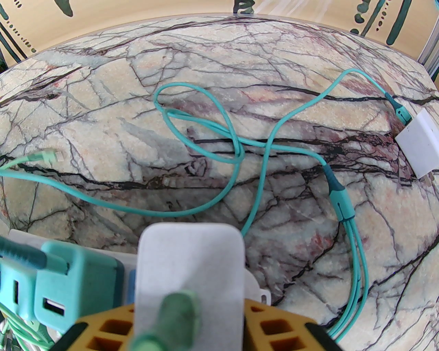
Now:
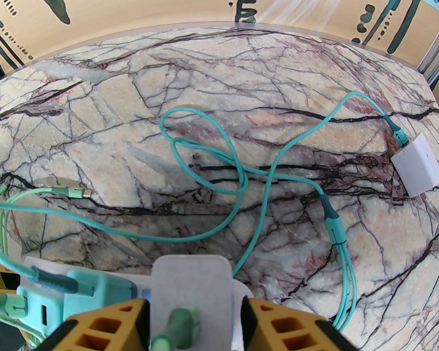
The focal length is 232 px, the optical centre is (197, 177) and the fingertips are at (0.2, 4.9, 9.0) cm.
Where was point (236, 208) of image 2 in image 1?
[231, 181]
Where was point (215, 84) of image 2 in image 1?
[212, 64]
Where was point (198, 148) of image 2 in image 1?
[192, 121]
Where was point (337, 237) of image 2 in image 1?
[344, 212]
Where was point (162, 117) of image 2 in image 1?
[156, 92]
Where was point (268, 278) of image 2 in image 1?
[269, 259]
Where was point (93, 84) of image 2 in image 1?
[92, 69]
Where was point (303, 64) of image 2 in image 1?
[301, 47]
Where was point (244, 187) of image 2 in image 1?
[240, 157]
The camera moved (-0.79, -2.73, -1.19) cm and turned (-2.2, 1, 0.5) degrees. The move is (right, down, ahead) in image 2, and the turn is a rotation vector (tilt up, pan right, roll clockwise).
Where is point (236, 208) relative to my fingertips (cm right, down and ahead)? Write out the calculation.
Same point in image 1: (231, 181)
Lens distortion: small
Without the rotation = (231, 181) rotated by (2.2, -1, -0.5) degrees = (227, 172)
Parallax in y = 172 - 208 = -36 px
Pixels from centre = 172 - 177 = -5 px
Depth = (focal length · move down - pixels from centre · move ahead) / parallax = (232 · (-2.73) - (-5) · (-1.19)) / (-36) = (-633.36 - 5.95) / (-36) = -639.31 / (-36) = 17.8 cm
Right of the camera = (x - centre x) · depth / focal length = (236 - 197) · 17.8 / 232 = 3.0 cm
Down from the camera = (y - centre y) · depth / focal length = (208 - 177) · 17.8 / 232 = 2.4 cm
From the fingertips = (right, down, depth) - fingertips = (3.0, 2.4, 17.8) - (0.2, 4.9, 9.0) = (2.8, -2.5, 8.8) cm
Between the fingers? no
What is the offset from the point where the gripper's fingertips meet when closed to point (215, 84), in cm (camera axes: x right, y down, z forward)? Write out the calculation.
Same point in image 1: (212, 64)
Lens distortion: too large to triangulate
Depth by eye ≈ 21.5 cm
Right of the camera ≈ 1.8 cm
Down from the camera ≈ -9.3 cm
From the fingertips = (right, down, depth) - fingertips = (1.8, -9.3, 21.5) - (0.2, 4.9, 9.0) = (1.6, -14.2, 12.5) cm
Between the fingers? no
